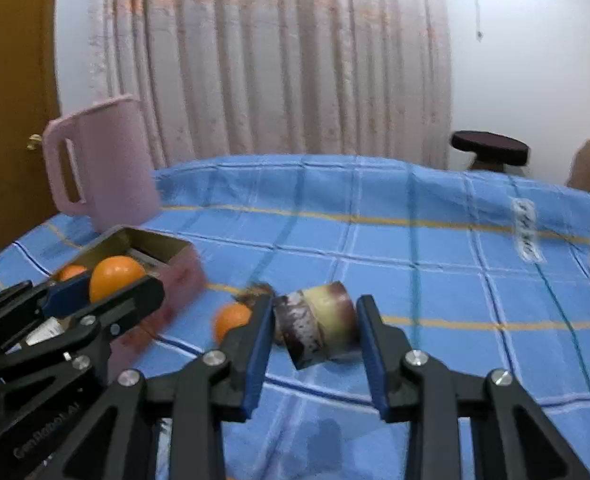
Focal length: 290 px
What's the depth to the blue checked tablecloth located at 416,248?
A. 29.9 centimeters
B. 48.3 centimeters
A.
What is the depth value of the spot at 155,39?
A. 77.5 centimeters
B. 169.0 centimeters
A.
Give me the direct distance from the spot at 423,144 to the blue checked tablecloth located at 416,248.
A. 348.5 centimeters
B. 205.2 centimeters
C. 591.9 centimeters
B.
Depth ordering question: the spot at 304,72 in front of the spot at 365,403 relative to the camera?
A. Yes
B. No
B.
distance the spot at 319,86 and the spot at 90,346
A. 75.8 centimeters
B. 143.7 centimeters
B.
